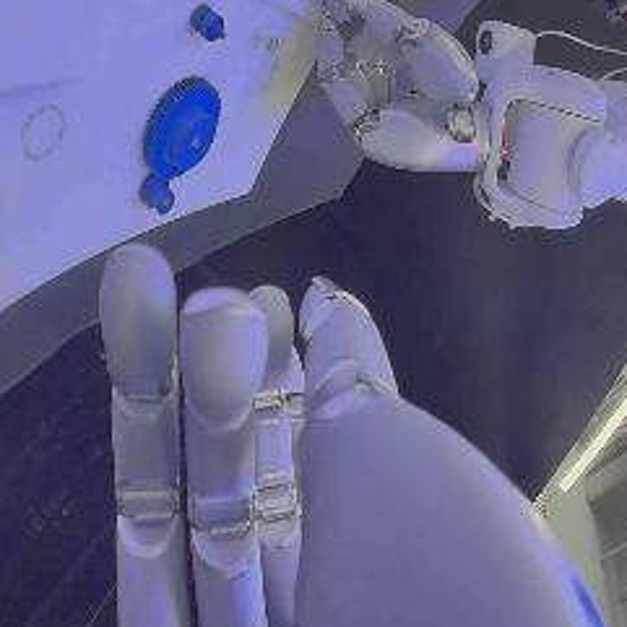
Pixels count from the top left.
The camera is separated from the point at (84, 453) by 63.3 cm.
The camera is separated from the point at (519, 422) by 96.3 cm.
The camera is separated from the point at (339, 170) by 70.3 cm.
